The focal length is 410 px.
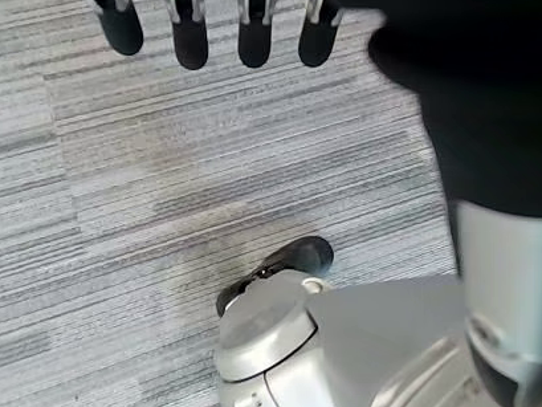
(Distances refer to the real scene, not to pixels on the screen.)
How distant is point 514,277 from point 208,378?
1.758 ft

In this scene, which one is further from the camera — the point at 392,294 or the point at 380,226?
the point at 380,226

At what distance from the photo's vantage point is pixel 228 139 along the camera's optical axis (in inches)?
25.29

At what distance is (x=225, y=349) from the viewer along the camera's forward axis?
288 millimetres

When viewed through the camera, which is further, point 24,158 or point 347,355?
point 24,158

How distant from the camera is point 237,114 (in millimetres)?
656

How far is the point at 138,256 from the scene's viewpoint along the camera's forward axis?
1.882ft

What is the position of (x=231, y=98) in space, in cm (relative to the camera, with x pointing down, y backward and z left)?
(-16.8, -66.2, 6.5)

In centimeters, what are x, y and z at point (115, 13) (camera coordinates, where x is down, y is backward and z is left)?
(-6.6, -14.0, 5.4)

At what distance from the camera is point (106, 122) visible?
0.615 meters

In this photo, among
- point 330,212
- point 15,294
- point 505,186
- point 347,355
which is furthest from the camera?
point 330,212

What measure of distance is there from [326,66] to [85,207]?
0.452 m

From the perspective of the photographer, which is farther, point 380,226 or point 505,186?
point 380,226

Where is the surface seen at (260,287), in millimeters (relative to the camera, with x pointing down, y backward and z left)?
(84, -415, 12)

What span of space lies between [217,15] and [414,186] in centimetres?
43.2

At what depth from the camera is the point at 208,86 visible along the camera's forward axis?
2.166ft

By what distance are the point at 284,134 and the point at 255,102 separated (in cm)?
7.1

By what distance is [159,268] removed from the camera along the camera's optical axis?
0.575m

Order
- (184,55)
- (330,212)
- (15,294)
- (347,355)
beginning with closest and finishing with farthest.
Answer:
(184,55) < (347,355) < (15,294) < (330,212)

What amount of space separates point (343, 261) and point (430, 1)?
0.584 metres

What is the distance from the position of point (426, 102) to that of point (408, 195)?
24.95 inches

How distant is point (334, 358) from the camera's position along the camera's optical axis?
254mm

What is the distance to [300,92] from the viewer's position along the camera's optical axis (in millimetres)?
688
